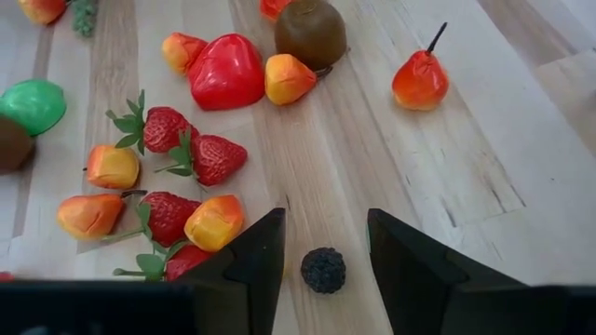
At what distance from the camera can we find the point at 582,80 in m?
0.18

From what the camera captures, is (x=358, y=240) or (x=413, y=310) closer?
(x=413, y=310)

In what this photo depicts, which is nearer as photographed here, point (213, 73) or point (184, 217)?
point (184, 217)

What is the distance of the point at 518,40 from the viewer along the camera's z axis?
0.638ft

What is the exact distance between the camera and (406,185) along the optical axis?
172mm

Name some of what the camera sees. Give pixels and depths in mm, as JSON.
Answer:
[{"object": "dark berry", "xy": [324, 270], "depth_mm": 146}]

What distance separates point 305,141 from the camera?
0.20 metres

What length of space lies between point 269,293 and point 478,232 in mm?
127

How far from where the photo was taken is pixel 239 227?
0.17 meters

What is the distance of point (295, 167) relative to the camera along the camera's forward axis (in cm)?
19.0

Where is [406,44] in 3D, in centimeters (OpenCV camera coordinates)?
(7.6, -8.7, 21.0)

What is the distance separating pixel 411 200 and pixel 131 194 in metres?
0.18

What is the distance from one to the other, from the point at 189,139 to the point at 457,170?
0.520 feet

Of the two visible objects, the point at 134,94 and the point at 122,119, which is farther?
the point at 134,94

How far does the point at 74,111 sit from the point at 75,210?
4.51 inches

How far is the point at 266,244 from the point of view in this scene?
2.95 inches

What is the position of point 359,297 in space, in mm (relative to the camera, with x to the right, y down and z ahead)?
(32, 66, 155)

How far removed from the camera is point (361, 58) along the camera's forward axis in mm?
213
